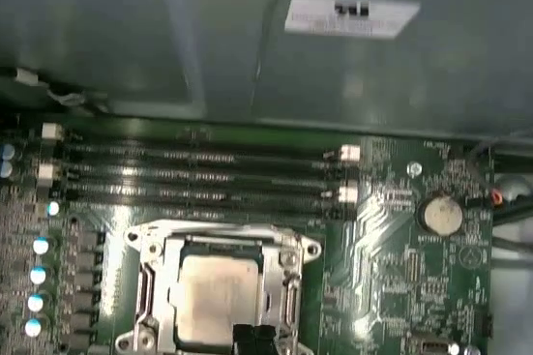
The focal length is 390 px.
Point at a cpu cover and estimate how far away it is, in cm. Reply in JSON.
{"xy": [212, 240], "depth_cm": 19.7}
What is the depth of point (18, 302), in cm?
19.9
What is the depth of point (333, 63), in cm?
12.3
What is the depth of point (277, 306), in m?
0.193
